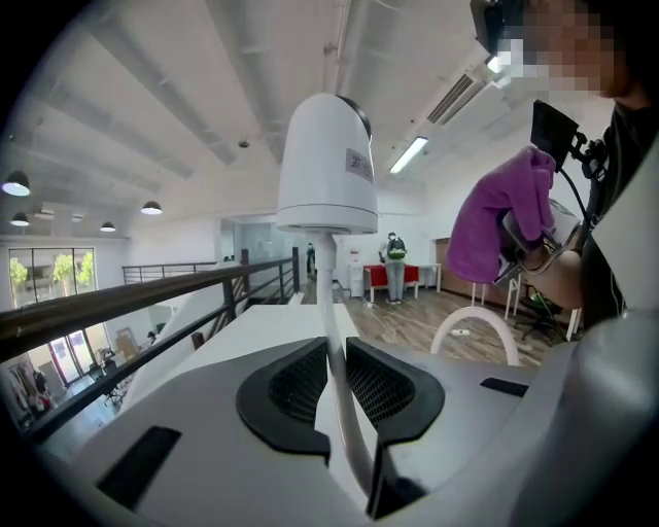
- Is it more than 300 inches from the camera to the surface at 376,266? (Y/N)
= N
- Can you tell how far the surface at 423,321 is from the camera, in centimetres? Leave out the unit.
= 227.3
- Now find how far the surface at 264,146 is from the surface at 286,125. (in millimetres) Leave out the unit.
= 936
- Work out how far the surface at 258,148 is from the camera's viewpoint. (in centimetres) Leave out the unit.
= 315.1
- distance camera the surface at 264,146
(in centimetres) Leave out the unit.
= 309.7
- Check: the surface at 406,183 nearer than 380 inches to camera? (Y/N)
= Y
